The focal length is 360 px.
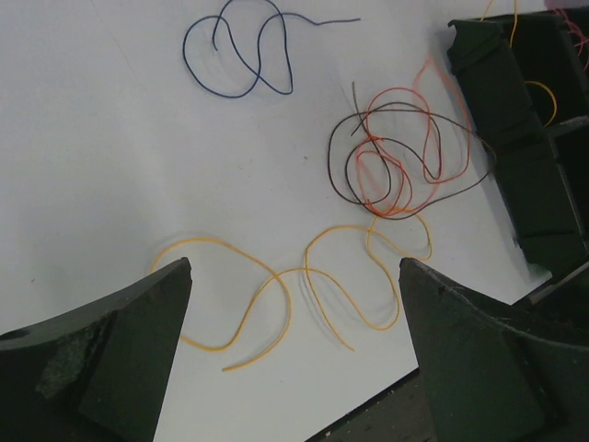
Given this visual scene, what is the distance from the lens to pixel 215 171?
1.093ft

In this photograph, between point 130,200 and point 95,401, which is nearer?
point 95,401

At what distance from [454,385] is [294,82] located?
347 mm

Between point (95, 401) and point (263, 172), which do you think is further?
point (263, 172)

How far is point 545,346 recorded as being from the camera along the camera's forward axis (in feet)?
0.21

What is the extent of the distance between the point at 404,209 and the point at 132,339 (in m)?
0.35

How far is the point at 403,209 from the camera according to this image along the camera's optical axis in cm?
40.5

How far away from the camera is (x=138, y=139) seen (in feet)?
1.02

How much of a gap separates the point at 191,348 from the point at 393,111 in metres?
0.34

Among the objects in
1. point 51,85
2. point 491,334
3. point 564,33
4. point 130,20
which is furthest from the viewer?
point 564,33

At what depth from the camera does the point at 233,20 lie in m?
0.37

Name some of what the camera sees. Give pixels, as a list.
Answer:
- black cable (333, 171)
- blue cable (186, 51)
- yellow cable (275, 273)
- red cable (402, 90)

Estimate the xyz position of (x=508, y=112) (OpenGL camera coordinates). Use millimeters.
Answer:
(249, 131, -420)

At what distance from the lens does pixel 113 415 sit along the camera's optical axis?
0.09m

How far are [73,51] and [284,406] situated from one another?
360 millimetres

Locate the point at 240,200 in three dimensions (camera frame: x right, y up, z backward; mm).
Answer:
(-53, 22, -337)

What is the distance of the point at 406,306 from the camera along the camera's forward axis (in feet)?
0.46

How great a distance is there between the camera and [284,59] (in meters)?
0.38
